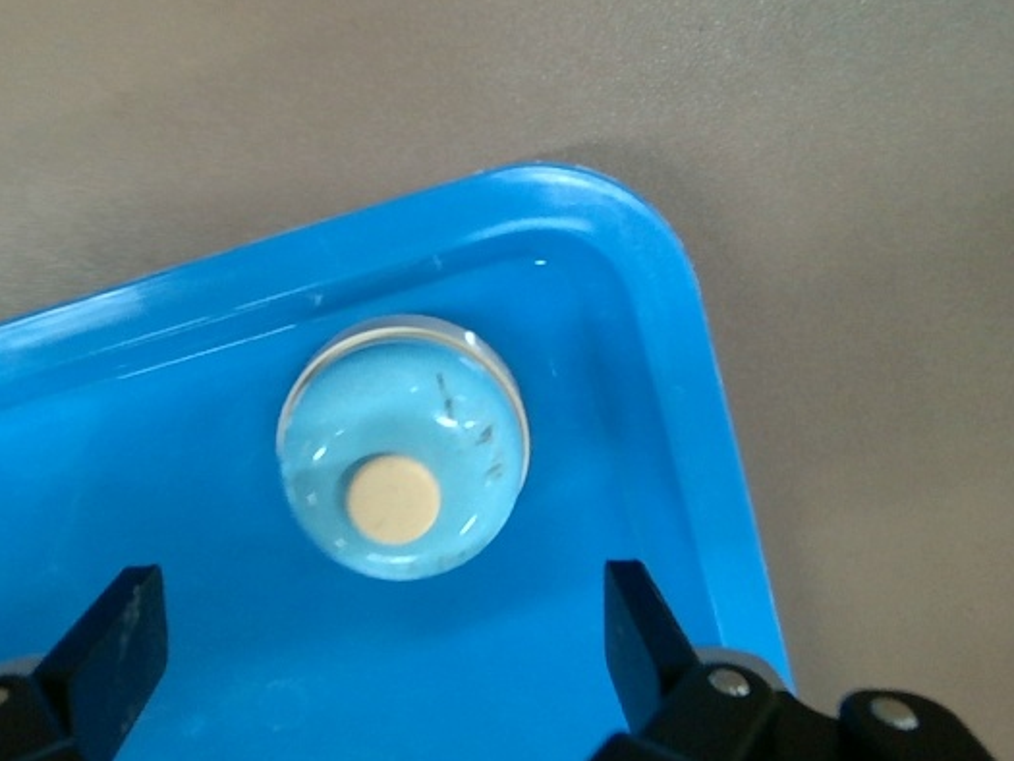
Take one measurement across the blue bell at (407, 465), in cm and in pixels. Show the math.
True size ≈ 6.1 cm
Endpoints: (372, 322), (435, 575)
Size in pixels = √((435 − 372)² + (575 − 322)²) = 261 px
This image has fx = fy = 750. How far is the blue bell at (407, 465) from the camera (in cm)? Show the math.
Distance from the camera = focal length × true size ÷ size in pixels = 750 × 6.1 ÷ 261 = 17.5 cm
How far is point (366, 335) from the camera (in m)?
0.183
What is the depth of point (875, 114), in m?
0.181
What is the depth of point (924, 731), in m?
0.092
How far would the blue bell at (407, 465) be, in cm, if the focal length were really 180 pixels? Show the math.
Distance from the camera = focal length × true size ÷ size in pixels = 180 × 6.1 ÷ 261 = 4.2 cm
